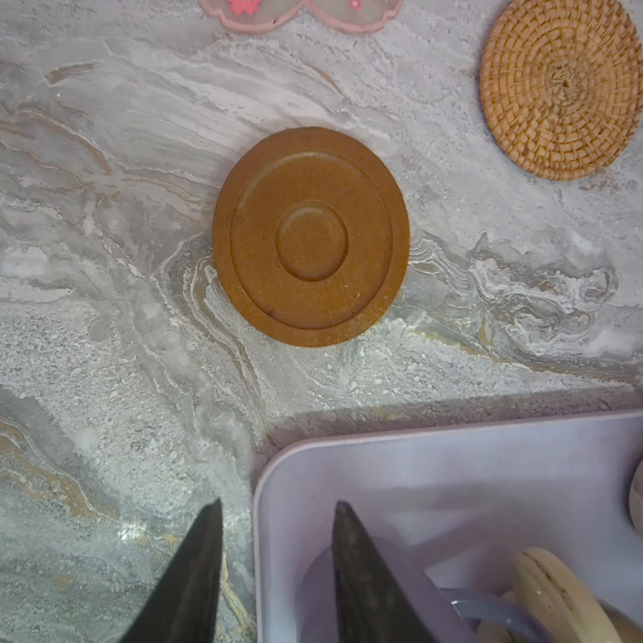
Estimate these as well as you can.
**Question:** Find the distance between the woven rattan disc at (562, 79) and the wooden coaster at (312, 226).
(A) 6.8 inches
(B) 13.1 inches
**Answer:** (A)

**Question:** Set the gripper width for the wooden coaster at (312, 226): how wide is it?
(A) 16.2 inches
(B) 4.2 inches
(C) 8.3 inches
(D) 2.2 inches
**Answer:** (B)

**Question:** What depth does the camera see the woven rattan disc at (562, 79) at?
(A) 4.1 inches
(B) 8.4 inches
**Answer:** (B)

